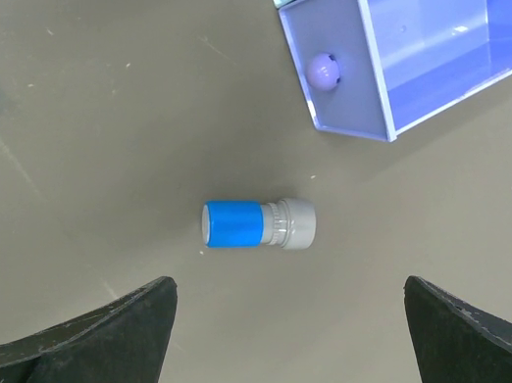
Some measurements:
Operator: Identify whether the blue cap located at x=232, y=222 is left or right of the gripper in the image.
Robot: Left.
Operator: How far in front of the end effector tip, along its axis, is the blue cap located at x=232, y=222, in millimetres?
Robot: About 64mm.
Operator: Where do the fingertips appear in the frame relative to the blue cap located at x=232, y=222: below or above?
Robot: Below.
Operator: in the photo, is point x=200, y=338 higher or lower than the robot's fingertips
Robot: Lower.
